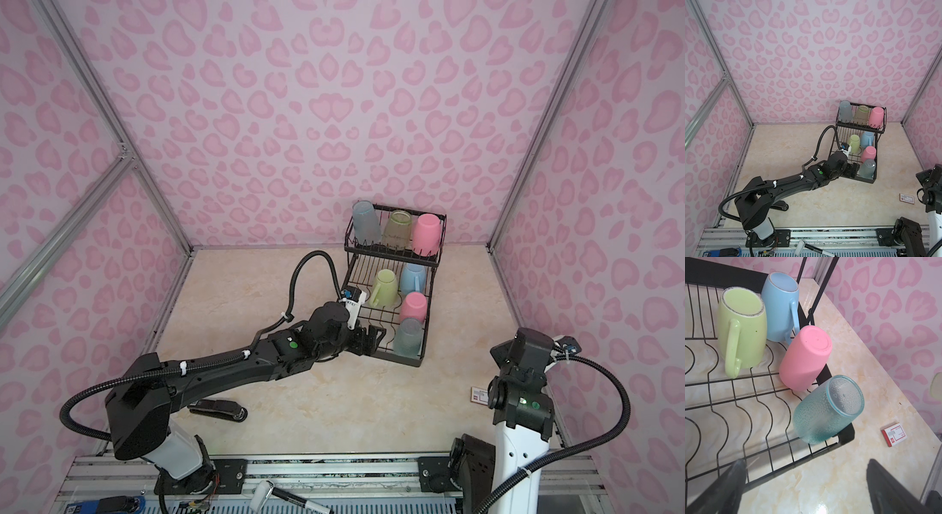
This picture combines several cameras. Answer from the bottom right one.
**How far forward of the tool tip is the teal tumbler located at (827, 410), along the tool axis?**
about 8.9 cm

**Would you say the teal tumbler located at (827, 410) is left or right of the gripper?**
right

